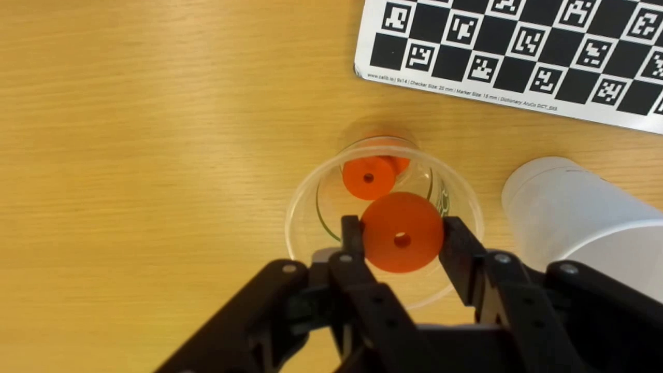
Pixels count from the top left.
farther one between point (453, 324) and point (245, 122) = point (453, 324)
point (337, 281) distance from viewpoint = 113 mm
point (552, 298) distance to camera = 115 mm
